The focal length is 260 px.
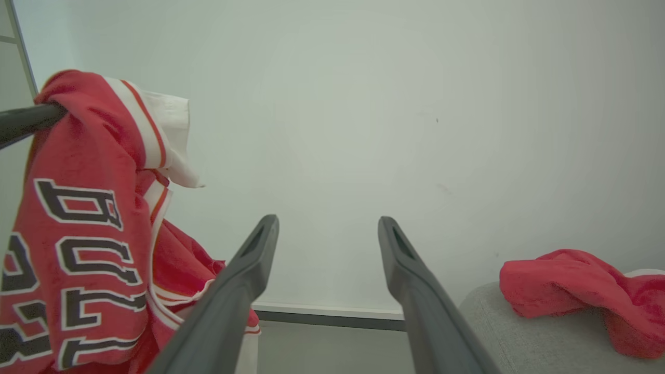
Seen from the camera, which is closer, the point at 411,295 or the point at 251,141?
the point at 411,295

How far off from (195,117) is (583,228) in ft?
3.31

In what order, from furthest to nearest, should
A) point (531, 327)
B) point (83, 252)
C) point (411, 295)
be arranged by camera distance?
point (531, 327) > point (83, 252) > point (411, 295)

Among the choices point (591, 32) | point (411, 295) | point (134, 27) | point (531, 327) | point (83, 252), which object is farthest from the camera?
point (134, 27)

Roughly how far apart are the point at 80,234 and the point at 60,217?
0.01 m

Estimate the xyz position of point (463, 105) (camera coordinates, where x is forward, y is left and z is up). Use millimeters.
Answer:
(541, -293, 226)

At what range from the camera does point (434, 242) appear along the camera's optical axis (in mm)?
654

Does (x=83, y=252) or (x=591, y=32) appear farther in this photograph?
(x=591, y=32)

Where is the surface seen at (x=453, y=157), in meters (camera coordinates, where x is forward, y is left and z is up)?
(0.579, -0.289, 0.118)

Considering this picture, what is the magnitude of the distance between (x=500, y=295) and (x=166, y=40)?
936mm

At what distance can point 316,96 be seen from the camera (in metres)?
0.61

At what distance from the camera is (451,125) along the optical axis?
559 mm

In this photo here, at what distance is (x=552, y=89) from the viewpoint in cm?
49.1

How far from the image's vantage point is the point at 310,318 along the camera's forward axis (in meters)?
0.82

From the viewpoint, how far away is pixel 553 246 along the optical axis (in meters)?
0.59

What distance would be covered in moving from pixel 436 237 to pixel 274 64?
1.933 ft

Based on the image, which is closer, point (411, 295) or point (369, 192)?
point (411, 295)

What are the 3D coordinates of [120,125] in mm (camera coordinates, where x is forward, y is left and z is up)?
(160, 135, 54)

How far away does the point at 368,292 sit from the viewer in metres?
0.75

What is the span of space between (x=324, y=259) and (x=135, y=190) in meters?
0.61

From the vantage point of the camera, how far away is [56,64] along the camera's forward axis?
73.2cm

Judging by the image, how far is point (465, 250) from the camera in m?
0.64

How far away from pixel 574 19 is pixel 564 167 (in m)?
0.29
